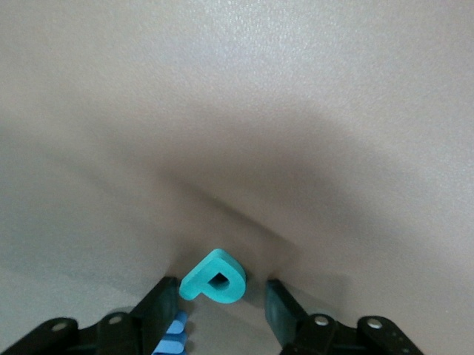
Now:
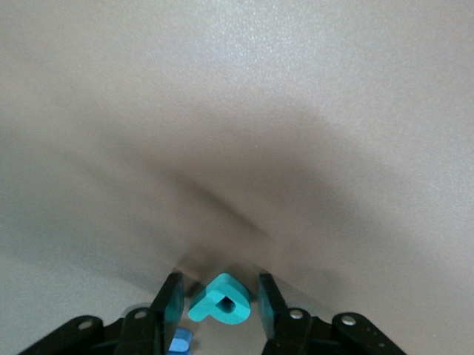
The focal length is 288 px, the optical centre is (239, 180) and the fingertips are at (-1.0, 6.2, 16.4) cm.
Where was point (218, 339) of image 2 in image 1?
[212, 319]
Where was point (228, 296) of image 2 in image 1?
[222, 273]
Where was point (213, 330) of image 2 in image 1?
[207, 310]
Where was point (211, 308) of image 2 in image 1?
[203, 286]
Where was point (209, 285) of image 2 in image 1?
[202, 261]
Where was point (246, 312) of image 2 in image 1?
[241, 290]
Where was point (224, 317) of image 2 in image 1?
[218, 296]
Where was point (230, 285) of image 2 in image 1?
[224, 261]
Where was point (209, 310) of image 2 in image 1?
[201, 287]
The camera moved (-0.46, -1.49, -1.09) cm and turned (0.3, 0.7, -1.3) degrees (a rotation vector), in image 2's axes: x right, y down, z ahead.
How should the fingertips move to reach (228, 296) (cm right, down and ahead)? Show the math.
Same point in image 1: (222, 273)
Lens distortion: small
Without the rotation = (222, 273) rotated by (-0.3, -0.7, 1.3) degrees = (216, 274)
Parallax in y = 274 − 296 = -22 px
Pixels from centre = 274 − 180 = 94 px
Depth = (focal length × move down − pixels from centre × move ahead) / parallax = (288 × (-1.49) − 94 × (-1.09)) / (-22) = (-429.12 − (-102.46)) / (-22) = -326.66 / (-22) = 14.8 cm
Right of the camera = (x − centre x) × depth / focal length = (228 − 239) × 14.8 / 288 = -0.6 cm
Down from the camera = (y − centre y) × depth / focal length = (296 − 180) × 14.8 / 288 = 6.0 cm
From the fingertips = (right, down, depth) − fingertips = (-0.6, 6.0, 14.8) − (-1.0, 6.2, 16.4) = (0.4, -0.2, -1.6) cm
Between the fingers? yes
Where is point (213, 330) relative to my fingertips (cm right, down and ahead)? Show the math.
Same point in image 1: (207, 310)
Lens distortion: small, but the shift is too small to rely on once the turn is undone
Depth ≈ 16.4 cm
Right of the camera = (x − centre x) × depth / focal length = (213 − 239) × 16.4 / 288 = -1.5 cm
Down from the camera = (y − centre y) × depth / focal length = (330 − 180) × 16.4 / 288 = 8.5 cm
From the fingertips = (right, down, depth) − fingertips = (-1.5, 8.5, 16.4) − (-1.0, 6.2, 16.4) = (-0.5, 2.3, 0.0) cm
Between the fingers? no
